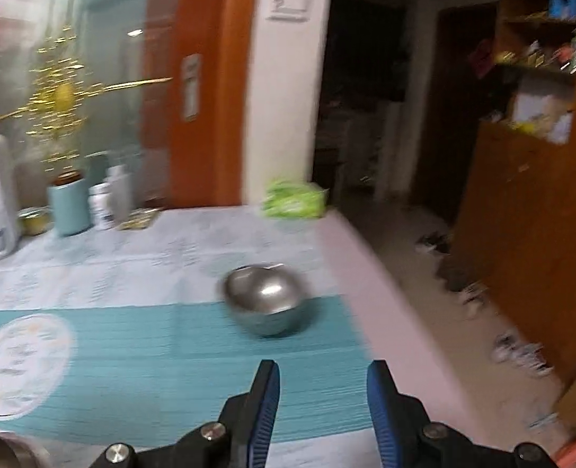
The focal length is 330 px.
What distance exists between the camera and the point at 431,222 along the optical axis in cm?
281.8

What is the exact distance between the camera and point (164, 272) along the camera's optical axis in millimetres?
524

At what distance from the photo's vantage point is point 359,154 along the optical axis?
10.343 ft

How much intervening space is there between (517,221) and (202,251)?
66.10 inches

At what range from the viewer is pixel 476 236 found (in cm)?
181.3

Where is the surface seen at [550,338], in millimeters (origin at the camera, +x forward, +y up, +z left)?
(1171, -481, -1322)

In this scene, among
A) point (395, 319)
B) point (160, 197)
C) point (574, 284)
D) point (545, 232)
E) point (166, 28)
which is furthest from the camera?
point (545, 232)

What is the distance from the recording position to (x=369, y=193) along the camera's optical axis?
334.2 cm

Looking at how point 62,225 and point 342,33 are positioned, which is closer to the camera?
point 62,225

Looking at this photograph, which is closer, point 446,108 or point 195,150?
point 195,150

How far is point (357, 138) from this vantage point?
3.081 meters

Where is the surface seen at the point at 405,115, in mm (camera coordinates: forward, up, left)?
(2972, 1235, -1135)

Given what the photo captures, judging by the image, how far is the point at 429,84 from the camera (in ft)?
9.089

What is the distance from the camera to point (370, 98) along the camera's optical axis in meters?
2.912

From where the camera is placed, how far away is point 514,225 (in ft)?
4.901

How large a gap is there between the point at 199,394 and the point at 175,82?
680 mm

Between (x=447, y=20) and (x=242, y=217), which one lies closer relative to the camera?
(x=242, y=217)

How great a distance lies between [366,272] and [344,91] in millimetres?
2769

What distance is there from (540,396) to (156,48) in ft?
6.330

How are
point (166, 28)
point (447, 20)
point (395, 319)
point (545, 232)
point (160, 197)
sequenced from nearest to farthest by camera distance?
point (395, 319), point (166, 28), point (160, 197), point (545, 232), point (447, 20)

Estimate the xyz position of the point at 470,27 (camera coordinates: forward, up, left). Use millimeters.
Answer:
(2246, 2047, -1606)

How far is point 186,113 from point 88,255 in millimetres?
390

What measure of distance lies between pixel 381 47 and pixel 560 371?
3.050m
